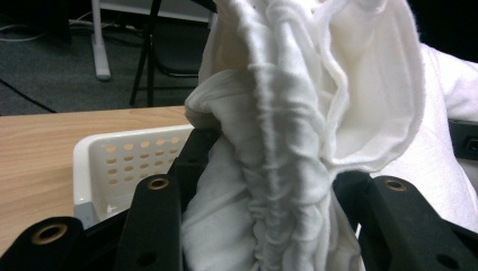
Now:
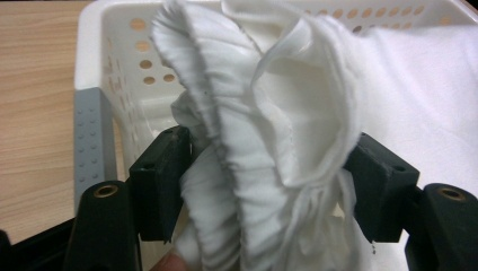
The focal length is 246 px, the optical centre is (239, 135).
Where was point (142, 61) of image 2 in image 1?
[109, 170]
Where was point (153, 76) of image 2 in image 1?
[117, 178]
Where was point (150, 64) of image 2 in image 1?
[115, 171]
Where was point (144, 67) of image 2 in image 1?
[111, 173]
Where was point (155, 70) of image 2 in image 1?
[118, 174]
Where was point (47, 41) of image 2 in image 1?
[19, 150]
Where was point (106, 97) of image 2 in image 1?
[94, 207]
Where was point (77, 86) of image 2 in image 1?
[75, 202]
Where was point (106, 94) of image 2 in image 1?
[94, 204]
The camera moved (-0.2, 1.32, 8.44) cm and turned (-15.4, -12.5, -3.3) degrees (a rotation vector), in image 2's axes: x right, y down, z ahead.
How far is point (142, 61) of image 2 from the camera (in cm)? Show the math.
Same point in image 1: (109, 170)
Lens distortion: small
Corrected for the turn = (109, 170) rotated by (15.4, 12.5, 3.3) degrees = (172, 98)
Parallax in y = 98 − 61 = 37 px
Pixels from centre = 98 − 135 = -37 px
Depth = (focal length × move down − pixels from centre × move ahead) / parallax = (246 × 1.32 − (-37) × 8.44) / 37 = (324.72 − (-312.28)) / 37 = 637 / 37 = 17.2 cm
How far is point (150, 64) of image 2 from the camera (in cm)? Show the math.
Same point in image 1: (115, 171)
Lens distortion: small
Corrected for the turn = (115, 171) rotated by (15.4, 12.5, 3.3) degrees = (177, 99)
Parallax in y = 99 − 64 = 35 px
Pixels from centre = 99 − 135 = -36 px
Depth = (focal length × move down − pixels from centre × move ahead) / parallax = (246 × 1.32 − (-36) × 8.44) / 35 = (324.72 − (-303.84)) / 35 = 628.56 / 35 = 18.0 cm
